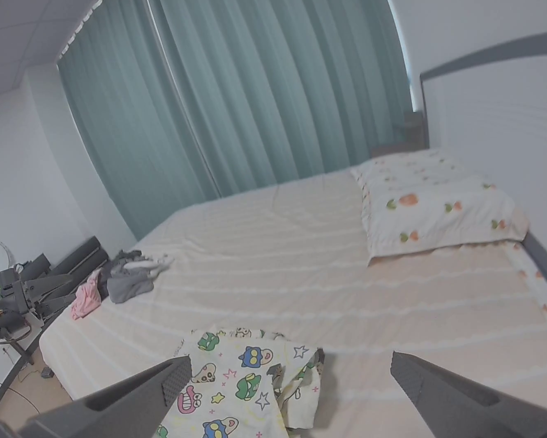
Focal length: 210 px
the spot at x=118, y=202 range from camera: 2.42 m
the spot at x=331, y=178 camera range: 1.15 m
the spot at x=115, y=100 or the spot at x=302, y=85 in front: the spot at x=302, y=85
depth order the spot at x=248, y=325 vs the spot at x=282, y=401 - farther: the spot at x=248, y=325
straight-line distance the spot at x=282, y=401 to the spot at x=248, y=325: 0.22 m
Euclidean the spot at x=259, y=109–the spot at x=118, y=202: 2.15 m
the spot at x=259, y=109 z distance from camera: 1.52 m
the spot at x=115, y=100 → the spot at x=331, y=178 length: 2.23 m
